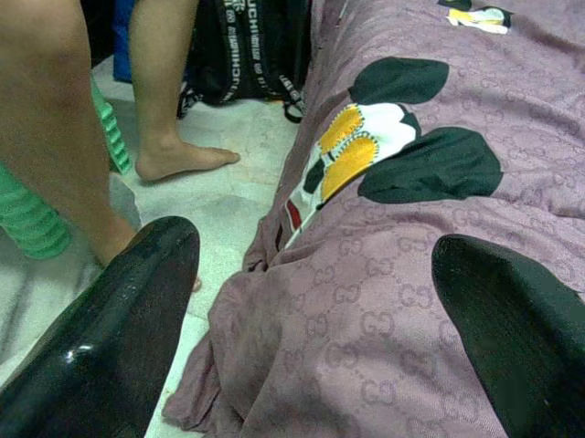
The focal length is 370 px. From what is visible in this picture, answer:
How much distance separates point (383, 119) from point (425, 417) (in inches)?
9.64

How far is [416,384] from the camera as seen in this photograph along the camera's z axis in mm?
167

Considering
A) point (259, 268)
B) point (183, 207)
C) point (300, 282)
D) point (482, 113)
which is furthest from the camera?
point (183, 207)

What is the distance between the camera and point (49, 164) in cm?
44.2

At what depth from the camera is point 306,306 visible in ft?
0.689

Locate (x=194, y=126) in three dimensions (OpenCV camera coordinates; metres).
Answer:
(-0.275, -0.255, 1.002)

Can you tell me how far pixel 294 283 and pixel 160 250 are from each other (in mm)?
156

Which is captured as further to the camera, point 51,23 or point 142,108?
point 142,108

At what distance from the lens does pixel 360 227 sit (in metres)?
0.241

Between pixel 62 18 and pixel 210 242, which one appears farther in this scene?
pixel 210 242

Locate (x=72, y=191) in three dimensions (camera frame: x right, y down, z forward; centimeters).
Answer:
(-29.9, -3.9, 49.3)

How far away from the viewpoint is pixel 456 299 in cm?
9.2

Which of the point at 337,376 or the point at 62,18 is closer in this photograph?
the point at 337,376

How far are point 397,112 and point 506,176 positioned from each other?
0.393 ft

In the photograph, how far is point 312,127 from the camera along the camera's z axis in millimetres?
495

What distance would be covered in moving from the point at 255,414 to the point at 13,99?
372 mm

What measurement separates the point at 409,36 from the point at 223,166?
0.552 metres

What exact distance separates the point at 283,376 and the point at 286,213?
0.255 meters

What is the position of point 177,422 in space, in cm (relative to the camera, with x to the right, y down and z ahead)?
(-16.4, 28.2, 51.4)

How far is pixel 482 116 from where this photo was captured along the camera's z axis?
0.317 metres

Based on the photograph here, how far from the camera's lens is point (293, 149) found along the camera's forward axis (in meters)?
0.718

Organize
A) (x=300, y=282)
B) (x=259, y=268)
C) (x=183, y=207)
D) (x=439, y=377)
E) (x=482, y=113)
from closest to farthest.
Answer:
(x=439, y=377) → (x=300, y=282) → (x=482, y=113) → (x=259, y=268) → (x=183, y=207)

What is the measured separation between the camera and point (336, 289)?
0.664ft
